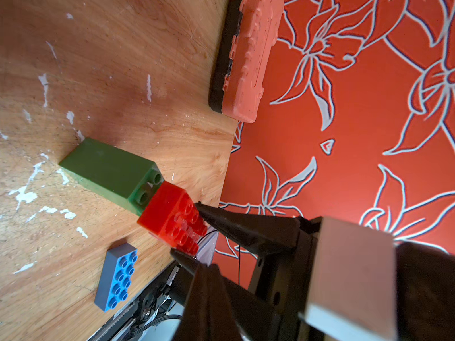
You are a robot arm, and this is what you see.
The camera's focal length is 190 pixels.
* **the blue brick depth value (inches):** 9
